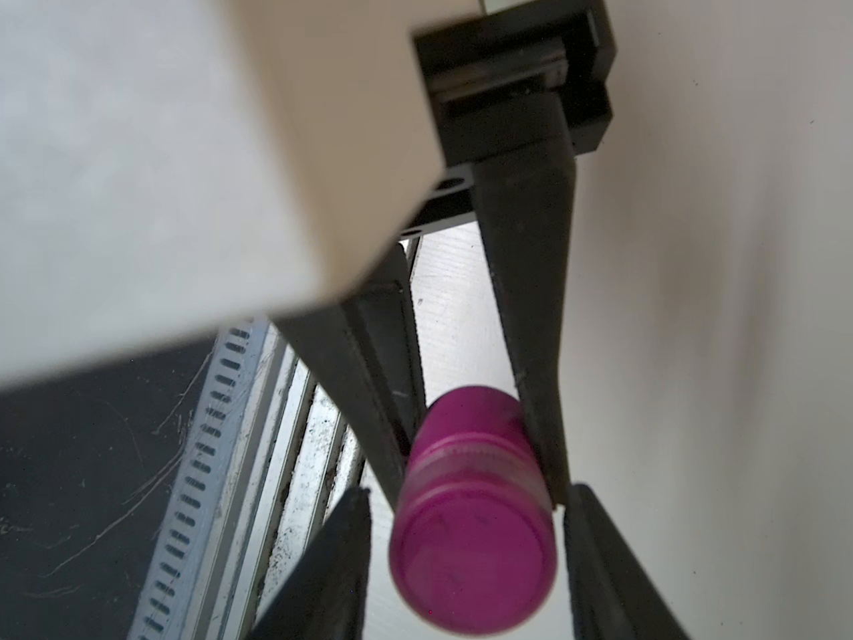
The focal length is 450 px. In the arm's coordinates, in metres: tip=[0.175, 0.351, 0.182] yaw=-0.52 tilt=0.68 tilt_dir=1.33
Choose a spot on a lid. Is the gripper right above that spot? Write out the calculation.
Lid: at (474, 561)
Spot straight below the gripper: (460, 518)
Gap right in the picture ≈ 0.004 m
Gap up in the picture ≈ -0.005 m
Picture right, in the arm's axes = (cos(yaw), sin(yaw)) = (cos(-0.52), sin(-0.52)) = (0.868, -0.497)
Picture up, in the arm's axes = (-sin(yaw), cos(yaw)) = (0.497, 0.868)
Move = gap right × picture right + gap up × picture up = 0.004 × (0.868, -0.497) + (-0.005) × (0.497, 0.868) = (0.001, -0.006) m
Target = tip + move = (0.175, 0.351) + (0.001, -0.006) = (0.176, 0.345) m
Length of the move = √(0.001² + (-0.006)²) = 0.006 m
Lined up (within 0.02 m)? 0.006 < 0.02, so yes
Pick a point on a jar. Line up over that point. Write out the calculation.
Jar: at (468, 422)
Spot straight below the gripper: (460, 518)
Gap right in the picture ≈ 0.000 m
Gap up in the picture ≈ 0.017 m
Picture right, in the arm's axes = (cos(yaw), sin(yaw)) = (cos(-0.52), sin(-0.52)) = (0.868, -0.497)
Picture up, in the arm's axes = (-sin(yaw), cos(yaw)) = (0.497, 0.868)
Move = gap right × picture right + gap up × picture up = 0.000 × (0.868, -0.497) + 0.017 × (0.497, 0.868) = (0.008, 0.015) m
Target = tip + move = (0.175, 0.351) + (0.008, 0.015) = (0.183, 0.366) m
Length of the move = √(0.008² + 0.015²) = 0.017 m
Lined up already (within 0.02 m)? 0.017 < 0.02, so yes
